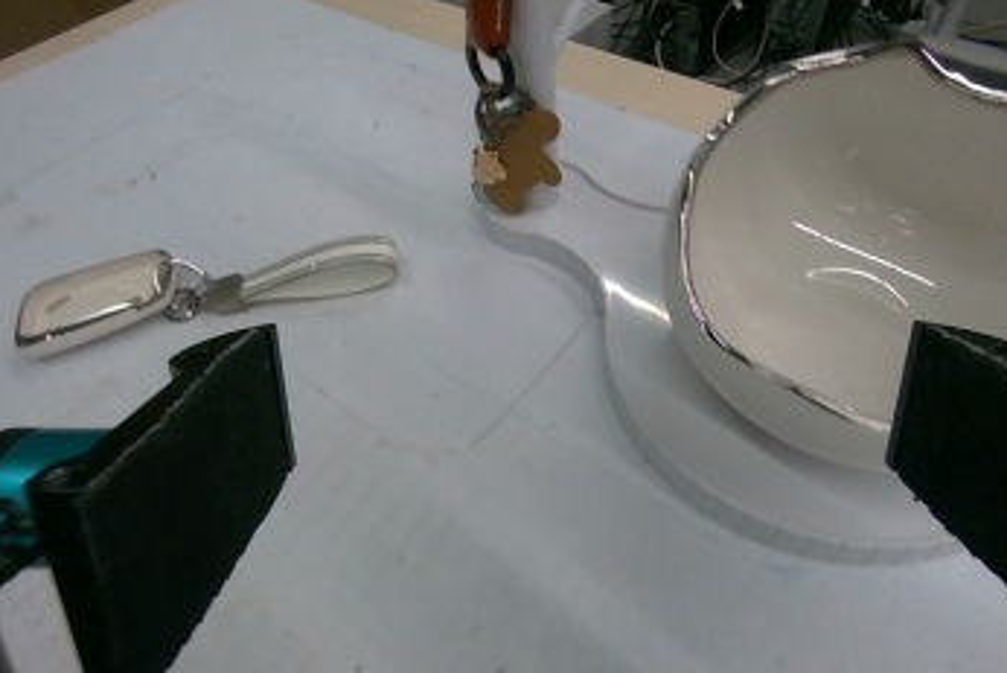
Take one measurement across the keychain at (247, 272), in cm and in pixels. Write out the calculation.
Physical span ≈ 16.8 cm
Edges: (20, 319), (391, 244)
Apparent span = sqrt((391 - 20)^2 + (319 - 244)^2) = 379 px
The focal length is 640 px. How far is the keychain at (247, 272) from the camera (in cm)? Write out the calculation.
Distance = focal length * physical span / apparent span = 640 * 16.8 / 379 = 28.4 cm
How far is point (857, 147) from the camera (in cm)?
21.6
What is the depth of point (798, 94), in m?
0.206
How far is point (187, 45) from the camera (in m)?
0.470
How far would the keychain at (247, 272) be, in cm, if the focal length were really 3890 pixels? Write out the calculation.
Distance = focal length * physical span / apparent span = 3890 * 16.8 / 379 = 172.4 cm
